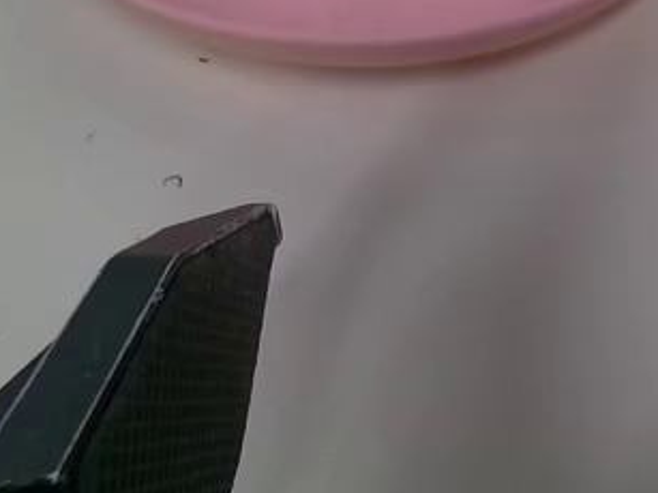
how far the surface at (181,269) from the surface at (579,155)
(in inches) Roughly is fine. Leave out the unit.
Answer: 5
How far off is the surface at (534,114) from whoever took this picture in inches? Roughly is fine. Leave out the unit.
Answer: 7
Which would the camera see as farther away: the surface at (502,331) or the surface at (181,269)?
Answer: surface at (502,331)
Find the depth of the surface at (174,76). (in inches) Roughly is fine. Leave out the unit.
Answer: 8
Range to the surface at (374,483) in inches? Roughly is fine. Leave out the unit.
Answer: 6
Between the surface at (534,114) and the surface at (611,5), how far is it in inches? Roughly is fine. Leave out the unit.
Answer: 2
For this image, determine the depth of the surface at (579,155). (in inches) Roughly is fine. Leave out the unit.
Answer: 7
